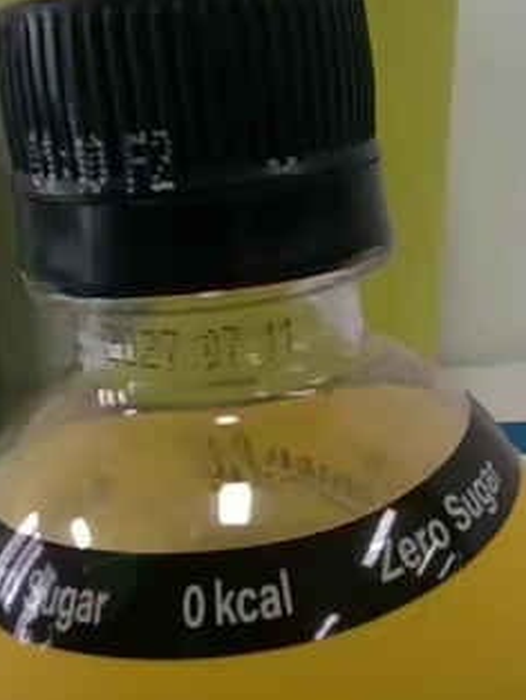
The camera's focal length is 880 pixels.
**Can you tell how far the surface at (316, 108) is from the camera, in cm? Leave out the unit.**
7

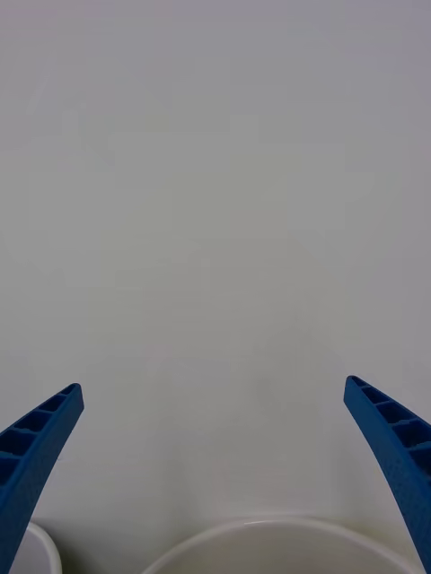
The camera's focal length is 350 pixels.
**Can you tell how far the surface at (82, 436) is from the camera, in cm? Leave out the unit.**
24

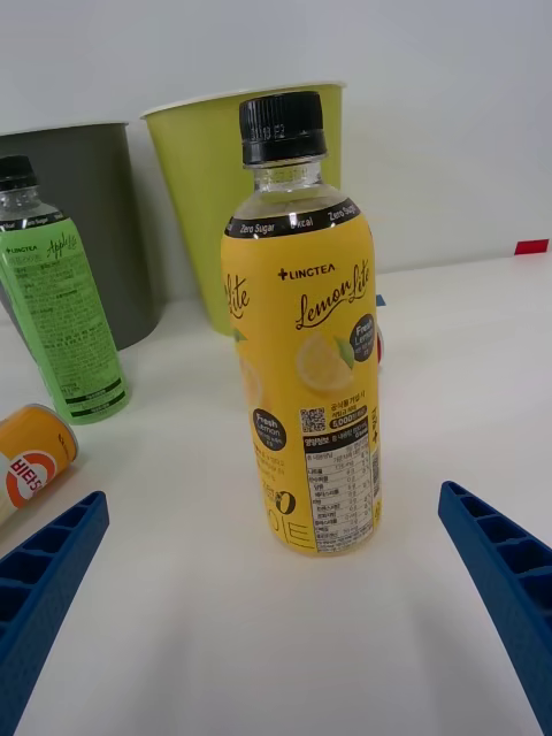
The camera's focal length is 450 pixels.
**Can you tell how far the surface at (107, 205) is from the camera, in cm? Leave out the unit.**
45

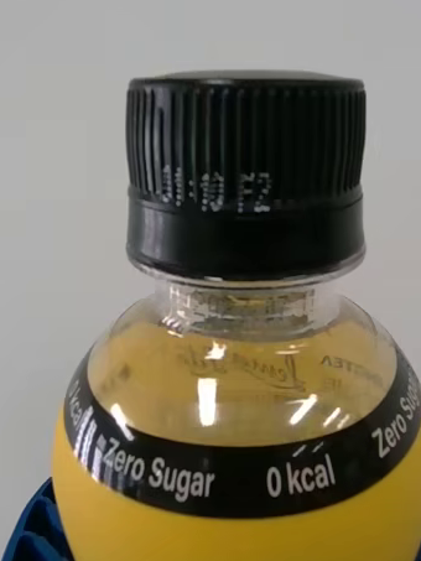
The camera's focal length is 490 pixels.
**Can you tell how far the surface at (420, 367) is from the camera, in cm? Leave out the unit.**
30

